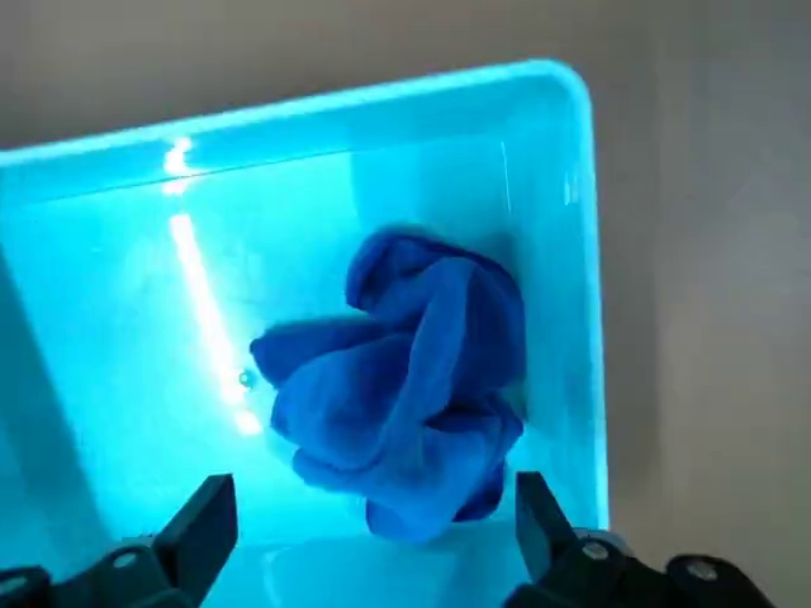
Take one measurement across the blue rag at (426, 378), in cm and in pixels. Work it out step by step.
Physical span: about 13.0 cm
Edge pixels: (309, 483), (519, 296)
Span in pixels = sqrt((519 - 309)^2 + (483 - 296)^2) = 281 px
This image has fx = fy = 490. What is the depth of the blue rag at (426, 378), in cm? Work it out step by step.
Depth = focal length * physical span / span in pixels = 490 * 13.0 / 281 = 22.7 cm
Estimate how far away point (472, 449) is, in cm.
21.9
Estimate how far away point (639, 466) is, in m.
0.28
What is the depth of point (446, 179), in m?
0.24
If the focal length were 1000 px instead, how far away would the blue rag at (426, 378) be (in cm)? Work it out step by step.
Depth = focal length * physical span / span in pixels = 1000 * 13.0 / 281 = 46.3 cm
